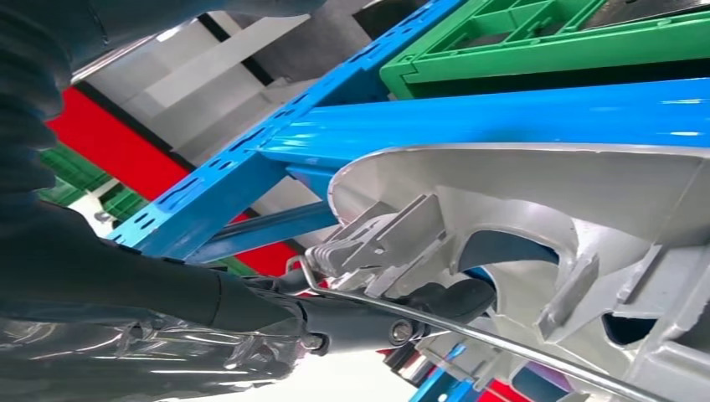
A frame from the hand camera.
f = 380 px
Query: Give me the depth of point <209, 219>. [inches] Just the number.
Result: 11.1
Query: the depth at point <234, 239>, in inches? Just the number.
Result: 11.9
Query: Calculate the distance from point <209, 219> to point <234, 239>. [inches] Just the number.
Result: 1.1
